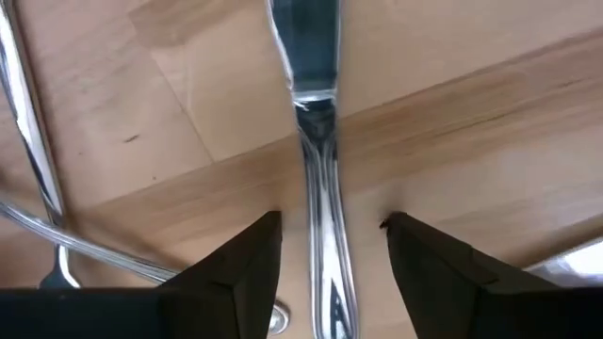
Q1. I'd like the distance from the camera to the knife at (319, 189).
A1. about 0.100 m

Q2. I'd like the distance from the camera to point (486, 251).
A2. about 0.110 m

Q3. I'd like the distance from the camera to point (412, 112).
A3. about 0.088 m

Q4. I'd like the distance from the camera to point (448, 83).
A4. about 0.084 m

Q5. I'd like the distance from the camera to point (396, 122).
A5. about 0.090 m

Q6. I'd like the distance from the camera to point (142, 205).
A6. about 0.109 m

